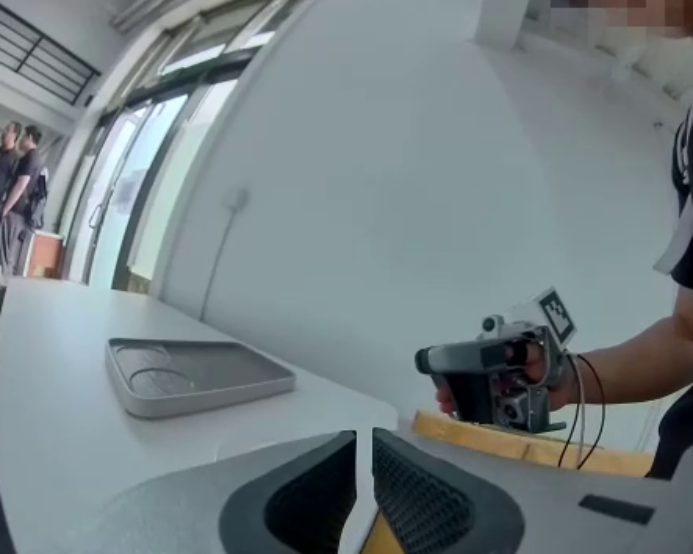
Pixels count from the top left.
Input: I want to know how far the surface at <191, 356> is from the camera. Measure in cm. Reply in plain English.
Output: Looks like 41.2 cm.
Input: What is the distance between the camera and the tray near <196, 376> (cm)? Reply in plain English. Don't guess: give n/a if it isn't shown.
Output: About 33.7 cm.
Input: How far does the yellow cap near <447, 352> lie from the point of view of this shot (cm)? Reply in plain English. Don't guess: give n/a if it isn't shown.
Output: n/a
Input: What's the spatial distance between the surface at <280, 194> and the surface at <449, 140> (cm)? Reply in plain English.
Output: The distance is about 65.9 cm.
